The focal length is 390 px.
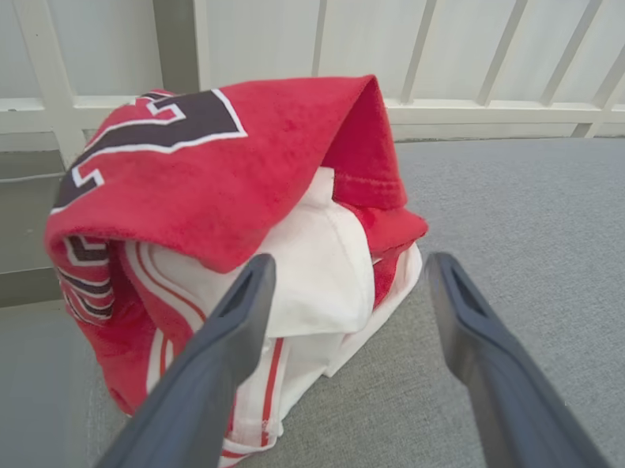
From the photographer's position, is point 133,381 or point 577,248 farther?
point 577,248

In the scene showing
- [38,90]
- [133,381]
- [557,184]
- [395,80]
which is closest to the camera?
[133,381]

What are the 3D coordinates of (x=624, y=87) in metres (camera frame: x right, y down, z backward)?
(0.814, -0.382, -0.936)

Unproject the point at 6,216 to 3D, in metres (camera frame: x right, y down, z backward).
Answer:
(-0.454, -0.026, -0.592)

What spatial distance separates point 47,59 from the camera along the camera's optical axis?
0.56m

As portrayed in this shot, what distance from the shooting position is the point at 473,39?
29.54 inches

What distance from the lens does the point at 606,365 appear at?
208 mm

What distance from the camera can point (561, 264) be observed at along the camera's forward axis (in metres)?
0.26

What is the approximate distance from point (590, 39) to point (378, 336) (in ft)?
3.41

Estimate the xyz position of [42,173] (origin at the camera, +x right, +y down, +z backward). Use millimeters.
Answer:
(-454, -102, -669)

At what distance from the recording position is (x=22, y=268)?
2.000ft

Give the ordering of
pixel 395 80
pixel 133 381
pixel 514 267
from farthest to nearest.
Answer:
pixel 395 80
pixel 514 267
pixel 133 381

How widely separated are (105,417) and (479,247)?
24.1 cm

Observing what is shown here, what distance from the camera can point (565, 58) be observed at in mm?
861

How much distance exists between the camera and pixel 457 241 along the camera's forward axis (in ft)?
0.88

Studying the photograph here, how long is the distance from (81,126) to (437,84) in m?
0.67

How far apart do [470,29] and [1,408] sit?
0.96 m

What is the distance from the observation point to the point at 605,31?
2.753 feet

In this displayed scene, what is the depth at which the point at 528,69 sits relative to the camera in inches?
34.37

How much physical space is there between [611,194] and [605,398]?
23.3cm

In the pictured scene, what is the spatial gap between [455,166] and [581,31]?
2.597 feet

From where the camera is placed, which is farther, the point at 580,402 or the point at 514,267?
the point at 514,267
